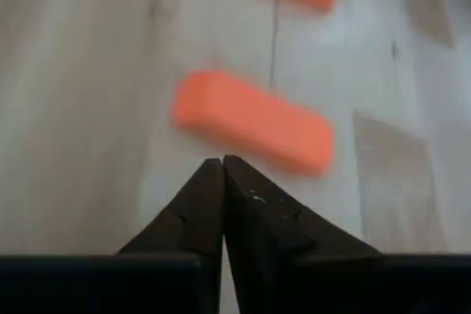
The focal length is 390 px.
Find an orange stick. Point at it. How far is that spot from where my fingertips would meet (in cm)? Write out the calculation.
Where the fingertips would meet: pixel (224, 176), depth ≈ 11.0 cm
Orange stick: pixel (227, 110), depth ≈ 13.3 cm
Ahead = object depth − fingertip depth = 13.3 − 11.0 = 2.3 cm
Right of the fingertips ≈ 0.3 cm
Down from the fingertips ≈ -1.8 cm
Distance = √(ahead² + right² + down²) = √(2.3² + 0.3² + (-1.8)²) = 2.9 cm
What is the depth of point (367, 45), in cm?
20.1
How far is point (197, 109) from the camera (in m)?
0.131
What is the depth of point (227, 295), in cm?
11.5
